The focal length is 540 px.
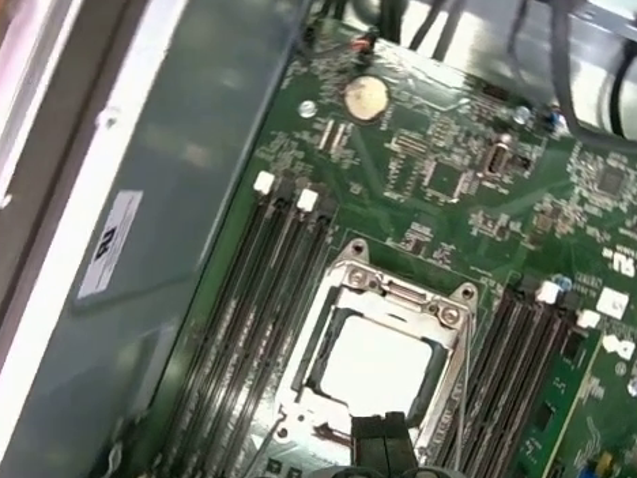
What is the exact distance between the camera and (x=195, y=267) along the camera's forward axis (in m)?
0.247

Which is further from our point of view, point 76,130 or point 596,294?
point 596,294

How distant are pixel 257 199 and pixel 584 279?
0.158 meters

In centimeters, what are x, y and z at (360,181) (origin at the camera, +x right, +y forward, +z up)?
(2.0, 25.3, 2.7)

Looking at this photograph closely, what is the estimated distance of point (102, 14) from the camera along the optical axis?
105 millimetres

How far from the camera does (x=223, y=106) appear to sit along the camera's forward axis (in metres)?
0.195

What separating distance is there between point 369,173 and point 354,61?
0.053m

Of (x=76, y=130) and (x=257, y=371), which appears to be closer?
(x=76, y=130)

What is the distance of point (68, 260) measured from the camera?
0.108 meters

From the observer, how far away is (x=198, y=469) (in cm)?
25.7

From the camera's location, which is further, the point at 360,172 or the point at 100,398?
the point at 360,172

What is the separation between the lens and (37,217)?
4.21 inches

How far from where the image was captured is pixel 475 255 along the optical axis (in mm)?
251

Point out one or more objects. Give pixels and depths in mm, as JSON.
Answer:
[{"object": "silver cpu cover", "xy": [398, 292], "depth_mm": 247}]

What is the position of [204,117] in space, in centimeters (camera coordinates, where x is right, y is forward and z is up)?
(-3.7, 18.0, 4.0)

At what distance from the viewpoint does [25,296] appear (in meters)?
0.108

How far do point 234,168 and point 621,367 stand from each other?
204 mm

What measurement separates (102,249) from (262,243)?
11.4cm
